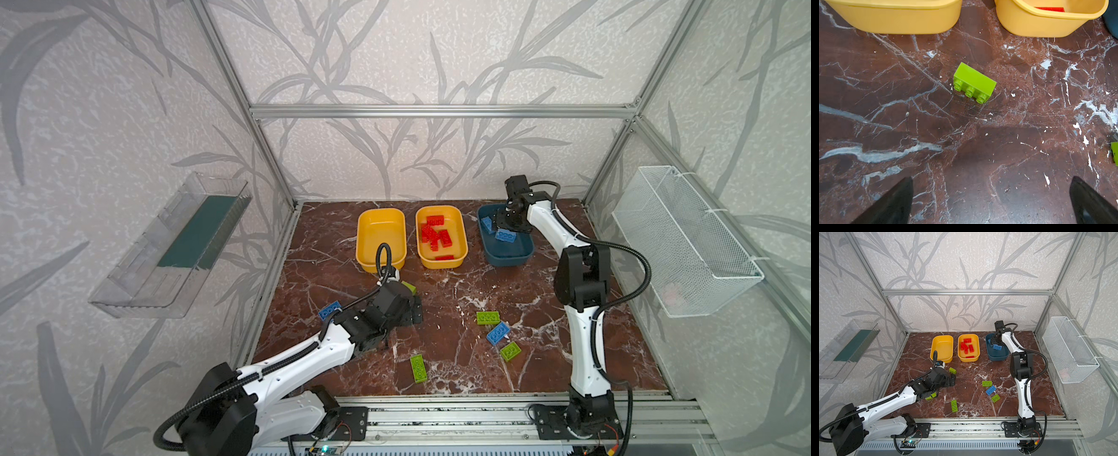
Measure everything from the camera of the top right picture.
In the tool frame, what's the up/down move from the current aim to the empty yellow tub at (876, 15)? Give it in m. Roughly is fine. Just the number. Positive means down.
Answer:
-0.08
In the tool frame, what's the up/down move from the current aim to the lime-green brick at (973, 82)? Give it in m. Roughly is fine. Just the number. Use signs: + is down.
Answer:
-0.02
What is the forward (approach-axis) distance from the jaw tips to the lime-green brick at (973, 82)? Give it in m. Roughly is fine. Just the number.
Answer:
0.11
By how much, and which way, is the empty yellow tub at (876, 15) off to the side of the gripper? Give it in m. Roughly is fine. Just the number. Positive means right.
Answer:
-0.12
